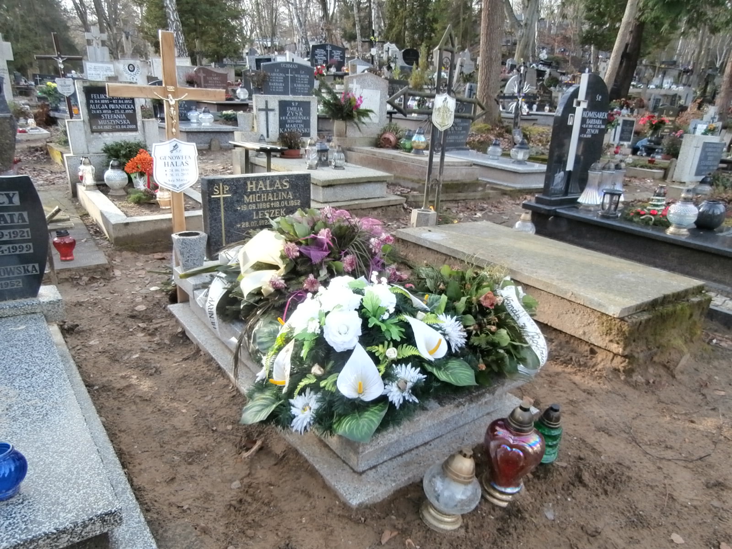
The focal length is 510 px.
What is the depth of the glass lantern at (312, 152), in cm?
526.6
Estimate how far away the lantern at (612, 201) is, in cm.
385.0
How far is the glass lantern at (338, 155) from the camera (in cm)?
540.4
